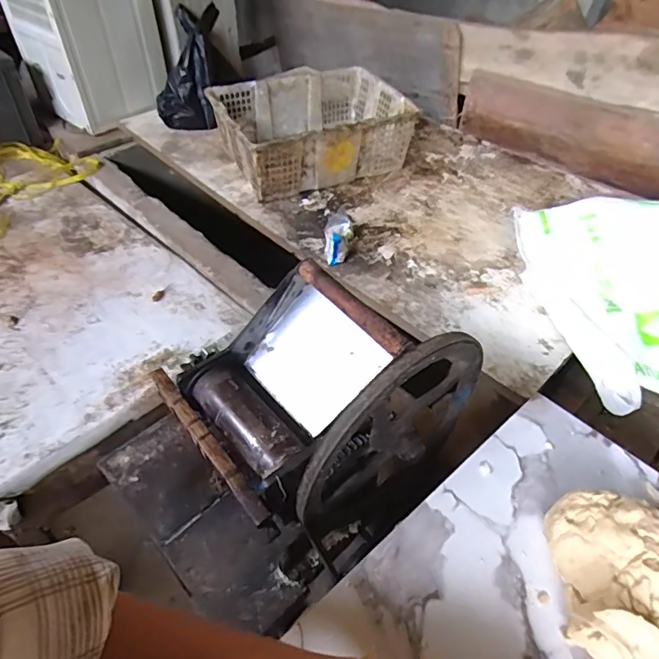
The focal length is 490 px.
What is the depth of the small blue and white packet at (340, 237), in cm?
107.6
